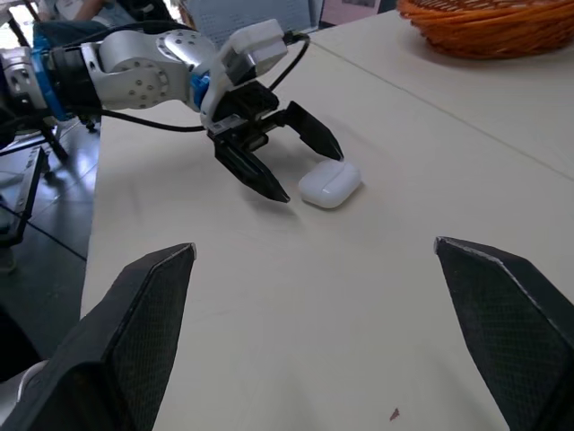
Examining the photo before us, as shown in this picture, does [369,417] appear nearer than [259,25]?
Yes

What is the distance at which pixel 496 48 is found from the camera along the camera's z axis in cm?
44.1

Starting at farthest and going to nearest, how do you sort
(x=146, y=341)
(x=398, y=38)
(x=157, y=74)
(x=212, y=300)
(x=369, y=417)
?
(x=398, y=38) → (x=157, y=74) → (x=212, y=300) → (x=369, y=417) → (x=146, y=341)

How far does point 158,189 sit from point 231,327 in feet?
0.619

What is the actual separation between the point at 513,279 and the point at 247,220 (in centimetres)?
23.4

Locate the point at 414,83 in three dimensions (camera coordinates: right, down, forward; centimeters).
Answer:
(15.8, -16.9, 43.9)

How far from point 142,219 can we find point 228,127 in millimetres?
114

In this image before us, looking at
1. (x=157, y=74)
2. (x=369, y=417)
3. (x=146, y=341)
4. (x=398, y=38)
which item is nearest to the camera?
(x=146, y=341)

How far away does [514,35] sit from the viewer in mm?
414

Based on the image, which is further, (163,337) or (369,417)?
(369,417)

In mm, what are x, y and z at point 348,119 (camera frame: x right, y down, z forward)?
(66, -110, 394)

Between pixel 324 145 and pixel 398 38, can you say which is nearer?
pixel 324 145

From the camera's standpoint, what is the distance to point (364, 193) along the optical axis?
0.294 m

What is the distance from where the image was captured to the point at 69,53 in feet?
0.991

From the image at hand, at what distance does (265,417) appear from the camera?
0.175m

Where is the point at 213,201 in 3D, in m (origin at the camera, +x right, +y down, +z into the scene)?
(-0.069, -0.015, 0.317)

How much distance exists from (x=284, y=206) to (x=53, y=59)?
237 mm

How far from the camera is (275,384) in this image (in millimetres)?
187

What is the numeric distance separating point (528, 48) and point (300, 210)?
0.385 m

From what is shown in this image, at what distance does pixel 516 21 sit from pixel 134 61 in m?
0.408

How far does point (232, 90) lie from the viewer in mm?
300

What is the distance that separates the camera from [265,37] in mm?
266

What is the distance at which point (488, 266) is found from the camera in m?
0.078
